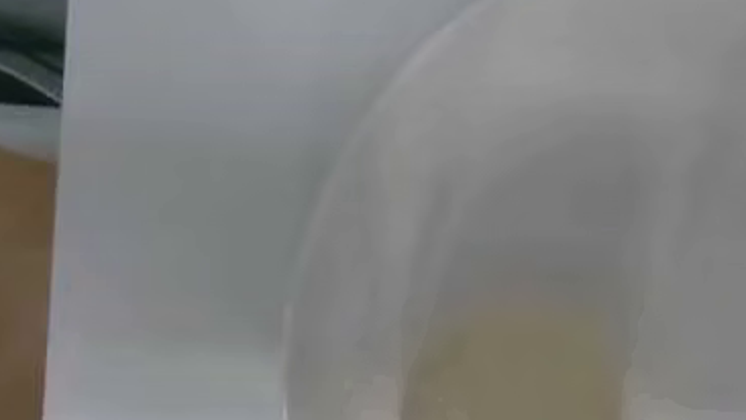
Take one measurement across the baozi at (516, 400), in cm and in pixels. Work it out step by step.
Actual size ≈ 8.1 cm
Edge pixels: (404, 400), (622, 400)
Apparent size = 622 - 404 = 218 px
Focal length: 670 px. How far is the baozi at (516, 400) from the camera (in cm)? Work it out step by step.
Depth = focal length * actual size / apparent size = 670 * 8.1 / 218 = 24.9 cm
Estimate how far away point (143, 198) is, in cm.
25.6
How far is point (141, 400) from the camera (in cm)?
25.9
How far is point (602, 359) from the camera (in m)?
0.249
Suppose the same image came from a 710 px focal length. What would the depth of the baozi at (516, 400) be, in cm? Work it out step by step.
Depth = focal length * actual size / apparent size = 710 * 8.1 / 218 = 26.4 cm
